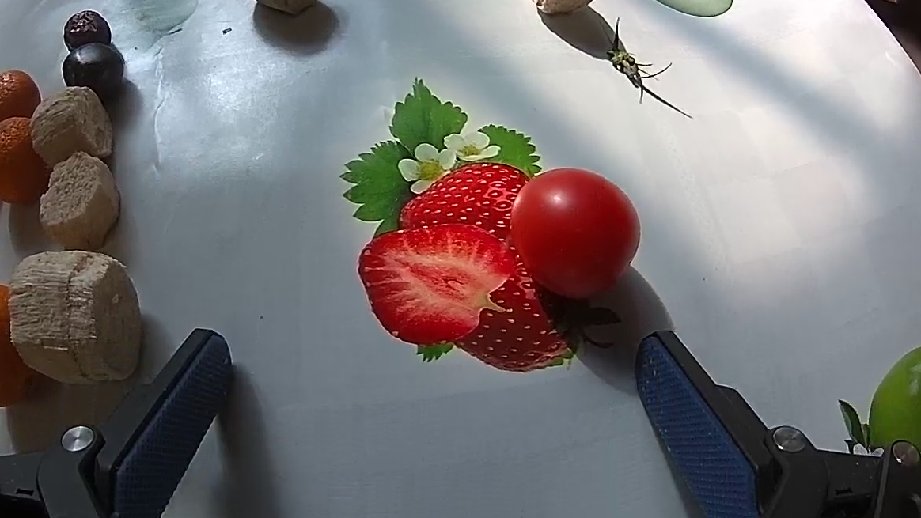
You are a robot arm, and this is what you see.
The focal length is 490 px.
(1) Edge to edge, how wide is the shiny red tomato at pixel (574, 224)? Answer in a sentence.
Solution: The true width of the shiny red tomato at pixel (574, 224) is 3.1 centimetres.
(2) What's the depth to the shiny red tomato at pixel (574, 224)? Answer in a sentence.
Solution: Measured from the camera, the shiny red tomato at pixel (574, 224) is 10.3 centimetres away.
(3) Depth reading at the beige cylindrical chunk at pixel (73, 303)? Answer in a sentence.
Solution: Looking through the camera, the beige cylindrical chunk at pixel (73, 303) is about 8.7 centimetres away.
(4) What is the true 3D distance from the beige cylindrical chunk at pixel (73, 303) to the shiny red tomato at pixel (574, 224)? Answer in a sentence.
Solution: A straight line from the beige cylindrical chunk at pixel (73, 303) to the shiny red tomato at pixel (574, 224) would be 11.6 centimetres long.
